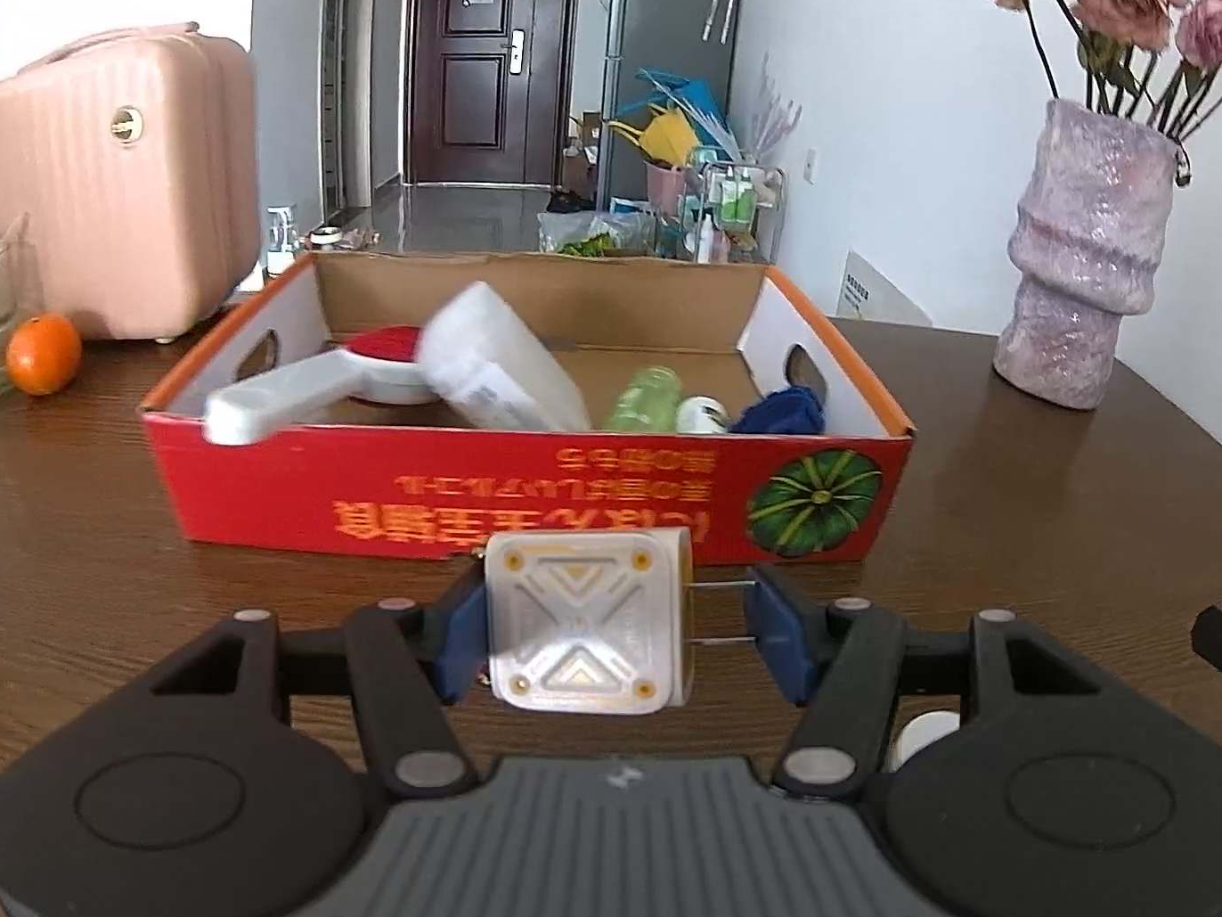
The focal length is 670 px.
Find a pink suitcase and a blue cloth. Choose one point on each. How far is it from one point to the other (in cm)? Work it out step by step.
Pink suitcase: at (99, 175), depth ≈ 33.8 cm
Blue cloth: at (780, 411), depth ≈ 34.1 cm
Difference in the image plane ≈ 48.3 cm
Depth difference = 34.1 − 33.8 = 0.3 cm
Straight-line distance = √(difference in the image plane² + depth difference²) = √(48.3² + 0.3²) = 48.3 cm
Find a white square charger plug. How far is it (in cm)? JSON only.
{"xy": [590, 625], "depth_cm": 12.6}
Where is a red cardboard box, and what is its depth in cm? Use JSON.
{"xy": [473, 504], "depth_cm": 25.4}
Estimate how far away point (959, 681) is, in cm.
9.1
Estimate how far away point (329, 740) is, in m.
0.19
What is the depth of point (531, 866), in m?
0.05
